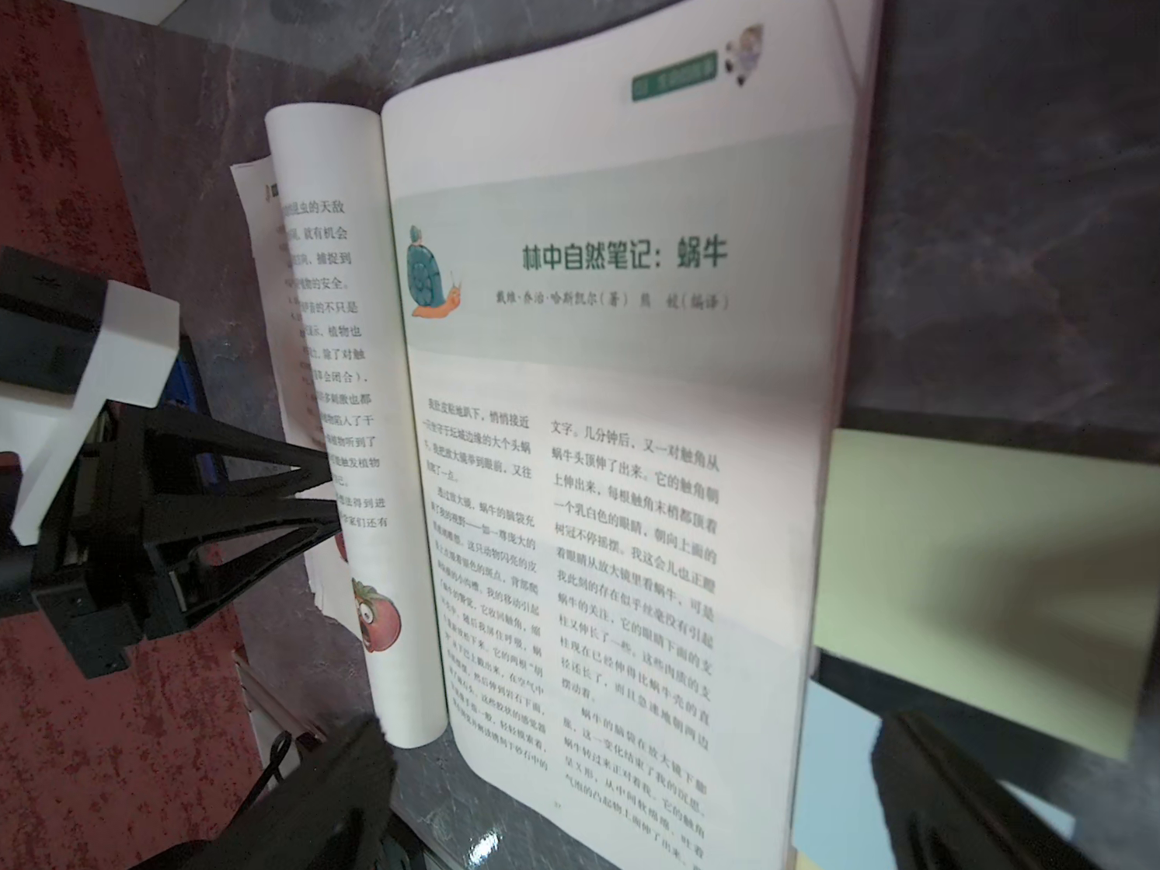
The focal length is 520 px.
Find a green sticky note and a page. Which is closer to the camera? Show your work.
Green sticky note: at (996, 556), depth ≈ 10.8 cm
Page: at (322, 138), depth ≈ 19.0 cm
Depths: 10.8 < 19.0
Closer: green sticky note
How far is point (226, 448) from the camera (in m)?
0.25
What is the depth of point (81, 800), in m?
0.53
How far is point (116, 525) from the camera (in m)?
0.20
